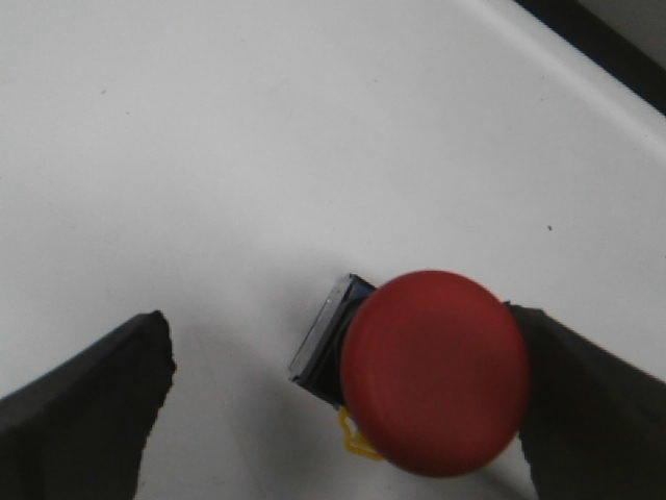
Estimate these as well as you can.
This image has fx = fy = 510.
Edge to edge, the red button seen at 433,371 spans 0.038 m.
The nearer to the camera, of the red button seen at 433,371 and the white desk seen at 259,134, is the red button.
